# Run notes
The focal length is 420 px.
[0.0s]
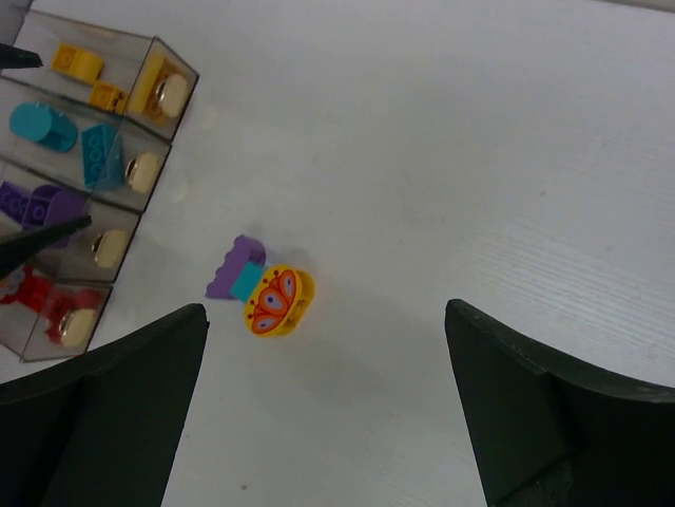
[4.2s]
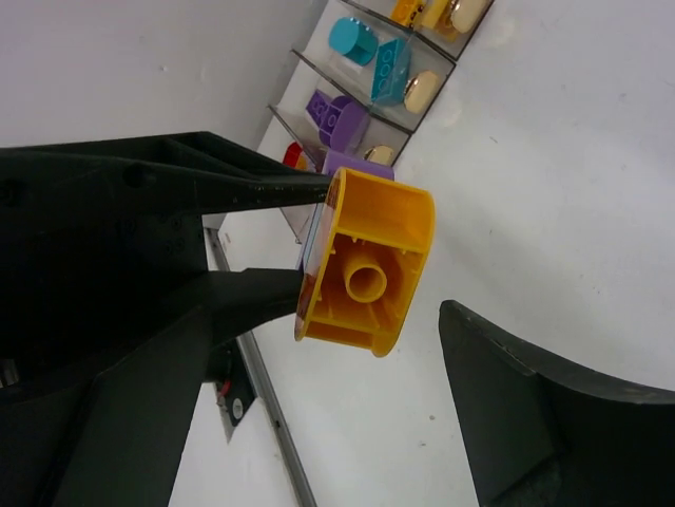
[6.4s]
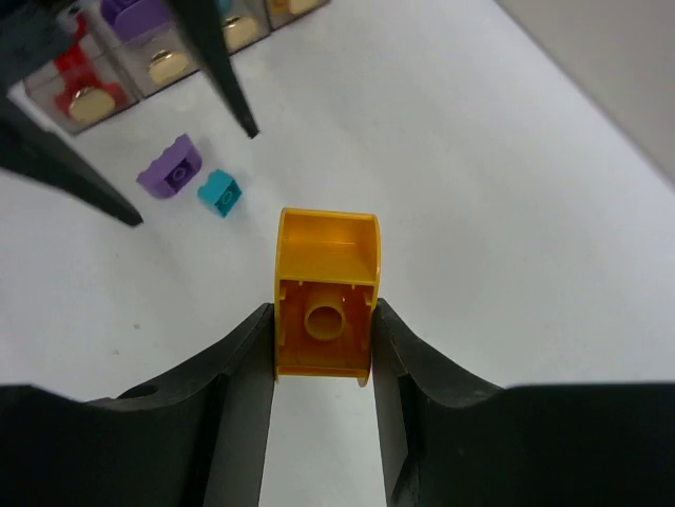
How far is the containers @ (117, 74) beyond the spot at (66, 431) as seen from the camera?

35.7 cm

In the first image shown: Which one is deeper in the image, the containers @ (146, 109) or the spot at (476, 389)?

the containers @ (146, 109)

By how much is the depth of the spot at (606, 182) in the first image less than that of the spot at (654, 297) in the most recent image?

4.9 cm

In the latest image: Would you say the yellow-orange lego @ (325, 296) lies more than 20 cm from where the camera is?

no

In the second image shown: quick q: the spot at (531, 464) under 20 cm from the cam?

yes

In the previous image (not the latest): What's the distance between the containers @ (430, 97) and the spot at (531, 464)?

38.5 cm

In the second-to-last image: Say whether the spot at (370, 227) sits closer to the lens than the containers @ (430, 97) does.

yes

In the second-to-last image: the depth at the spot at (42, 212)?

11.5 cm

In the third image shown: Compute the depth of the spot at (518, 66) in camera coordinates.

43.7 cm

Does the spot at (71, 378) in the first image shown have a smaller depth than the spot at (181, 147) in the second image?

yes

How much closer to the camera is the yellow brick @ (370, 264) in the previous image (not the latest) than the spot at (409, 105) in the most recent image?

29.3 cm

